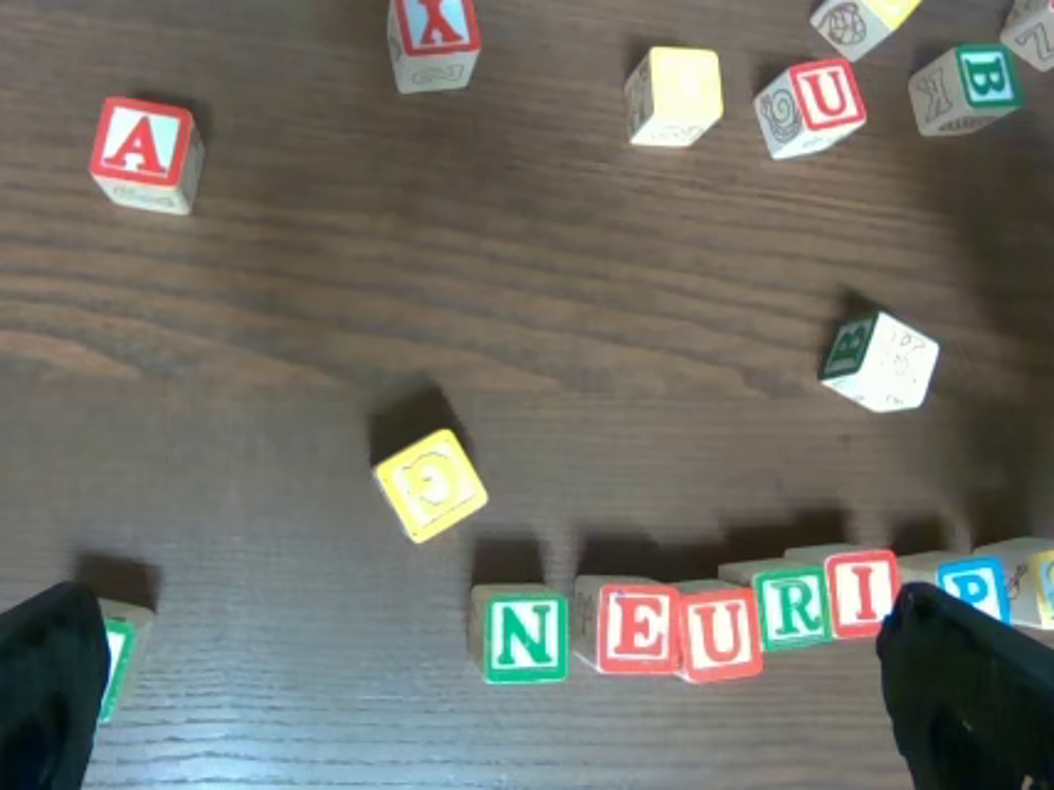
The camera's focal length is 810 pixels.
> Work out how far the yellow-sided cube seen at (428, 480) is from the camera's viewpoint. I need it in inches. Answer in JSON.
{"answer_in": 11.0}
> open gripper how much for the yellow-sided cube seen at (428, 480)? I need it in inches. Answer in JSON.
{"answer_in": 1.2}
